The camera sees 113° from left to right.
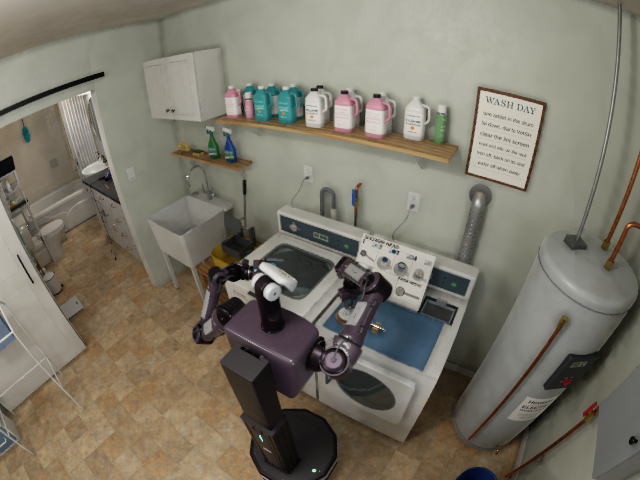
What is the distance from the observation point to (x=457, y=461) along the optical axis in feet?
5.415

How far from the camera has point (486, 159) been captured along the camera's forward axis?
4.588 ft

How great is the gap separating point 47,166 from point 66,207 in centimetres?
94.7

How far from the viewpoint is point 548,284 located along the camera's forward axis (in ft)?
3.466

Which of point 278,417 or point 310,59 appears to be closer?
point 278,417

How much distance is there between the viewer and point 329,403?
2.032m

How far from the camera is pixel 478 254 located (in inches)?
66.64

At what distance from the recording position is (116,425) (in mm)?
1825

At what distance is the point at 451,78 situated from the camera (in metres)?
1.307

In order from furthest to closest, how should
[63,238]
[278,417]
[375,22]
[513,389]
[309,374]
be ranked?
[63,238], [375,22], [513,389], [278,417], [309,374]

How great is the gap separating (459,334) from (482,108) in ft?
4.917

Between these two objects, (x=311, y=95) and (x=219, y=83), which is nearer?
(x=311, y=95)

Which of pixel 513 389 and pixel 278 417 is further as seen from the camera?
pixel 513 389

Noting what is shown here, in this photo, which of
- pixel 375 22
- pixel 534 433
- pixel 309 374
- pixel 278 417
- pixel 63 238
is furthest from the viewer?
pixel 63 238

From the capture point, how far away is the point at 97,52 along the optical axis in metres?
1.773

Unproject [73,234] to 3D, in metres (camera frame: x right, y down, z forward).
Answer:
(-3.793, -0.085, 3.994)

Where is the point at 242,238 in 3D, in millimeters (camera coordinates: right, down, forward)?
(-606, -12, 2488)

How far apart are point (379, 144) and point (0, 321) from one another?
2797 millimetres

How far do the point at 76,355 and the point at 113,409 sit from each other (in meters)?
0.775

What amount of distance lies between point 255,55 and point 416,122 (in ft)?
3.746

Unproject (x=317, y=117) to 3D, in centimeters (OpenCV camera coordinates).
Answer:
(-1.3, -65.0, 164.0)

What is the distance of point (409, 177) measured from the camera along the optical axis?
1712 millimetres

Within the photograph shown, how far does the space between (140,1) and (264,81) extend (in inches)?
37.31
